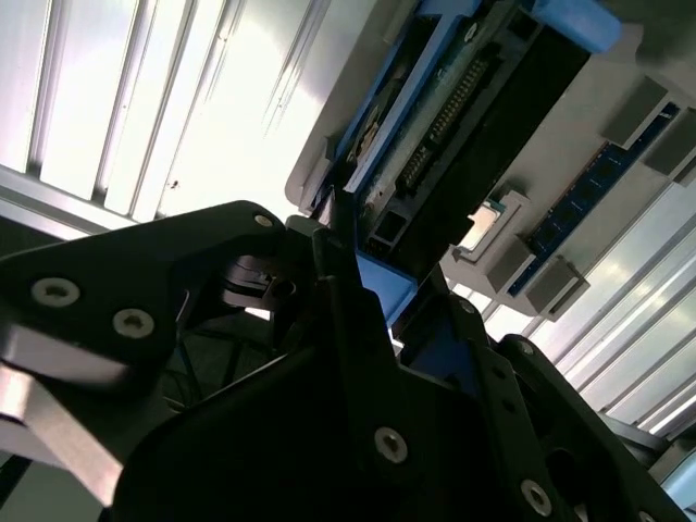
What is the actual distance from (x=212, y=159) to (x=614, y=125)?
0.236 m

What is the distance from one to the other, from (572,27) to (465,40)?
0.030 meters

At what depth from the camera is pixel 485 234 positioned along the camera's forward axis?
0.888 feet

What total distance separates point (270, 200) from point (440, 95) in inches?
6.97

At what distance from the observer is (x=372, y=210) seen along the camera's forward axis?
132 mm

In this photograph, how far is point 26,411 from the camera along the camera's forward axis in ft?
0.213

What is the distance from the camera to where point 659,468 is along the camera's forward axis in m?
0.383

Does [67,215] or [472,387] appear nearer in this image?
[472,387]

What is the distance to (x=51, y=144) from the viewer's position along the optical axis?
10.13 inches

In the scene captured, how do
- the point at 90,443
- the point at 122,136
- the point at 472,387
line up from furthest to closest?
the point at 122,136 → the point at 472,387 → the point at 90,443

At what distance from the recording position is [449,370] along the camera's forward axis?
0.107 m

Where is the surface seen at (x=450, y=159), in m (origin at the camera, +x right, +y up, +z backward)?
(0.028, 0.026, -0.114)

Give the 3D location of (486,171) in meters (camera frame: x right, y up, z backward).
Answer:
(0.037, 0.023, -0.113)

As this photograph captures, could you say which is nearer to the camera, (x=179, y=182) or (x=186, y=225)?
(x=186, y=225)

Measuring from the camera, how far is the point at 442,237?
0.401ft

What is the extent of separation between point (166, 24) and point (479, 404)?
241 mm

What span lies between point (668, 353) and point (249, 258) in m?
0.382

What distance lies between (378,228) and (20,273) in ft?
0.278

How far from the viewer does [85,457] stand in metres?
0.062

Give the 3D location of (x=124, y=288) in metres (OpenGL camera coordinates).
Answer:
(-0.038, -0.005, -0.074)

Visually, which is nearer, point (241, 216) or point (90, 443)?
point (90, 443)

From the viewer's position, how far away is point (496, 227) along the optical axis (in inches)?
10.64

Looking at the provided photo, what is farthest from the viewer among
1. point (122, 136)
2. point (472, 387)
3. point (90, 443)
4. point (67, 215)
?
point (67, 215)
